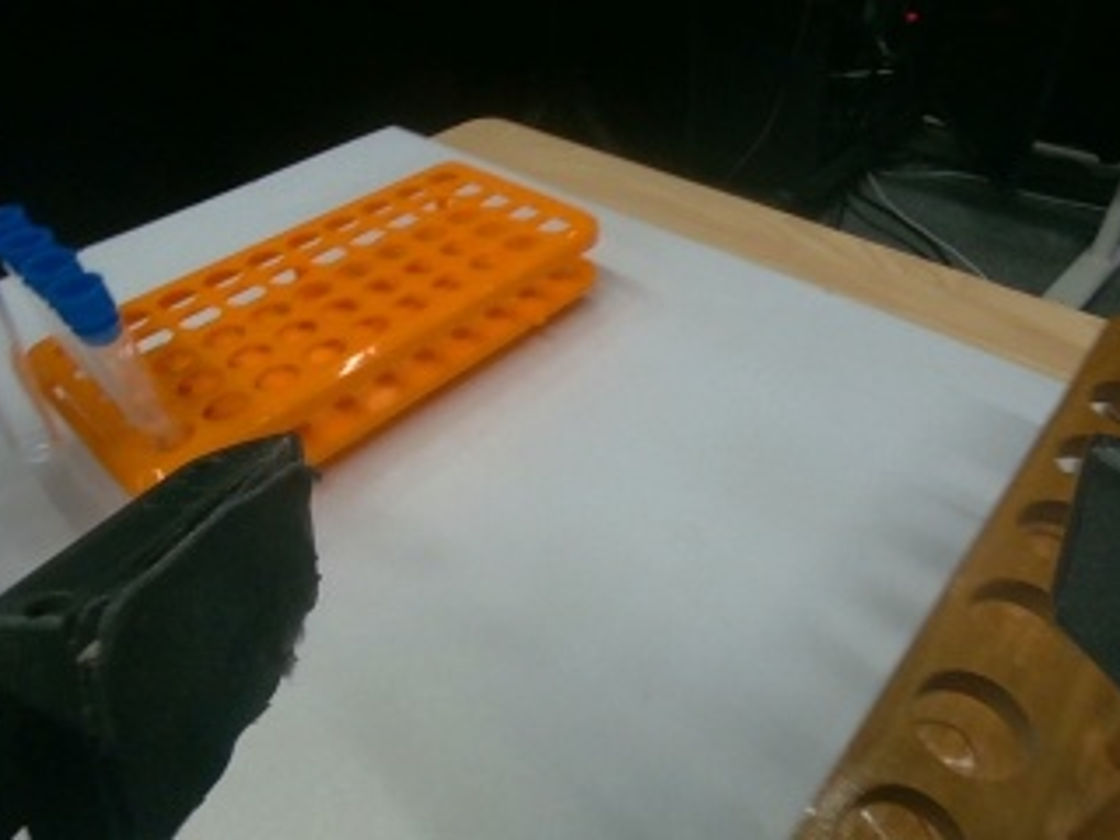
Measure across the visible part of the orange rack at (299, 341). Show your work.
Actual span ≈ 24.1 cm
Edge pixels: (86, 443), (591, 218)
Span in pixels = sqrt((591 - 86)^2 + (443 - 218)^2) = 553 px
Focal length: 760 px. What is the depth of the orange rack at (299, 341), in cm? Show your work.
Distance = focal length * actual span / span in pixels = 760 * 24.1 / 553 = 33.1 cm
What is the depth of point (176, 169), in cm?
105.9
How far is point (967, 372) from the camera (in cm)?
35.9
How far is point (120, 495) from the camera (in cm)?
32.2
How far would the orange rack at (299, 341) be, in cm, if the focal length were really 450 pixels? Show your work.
Distance = focal length * actual span / span in pixels = 450 * 24.1 / 553 = 19.6 cm
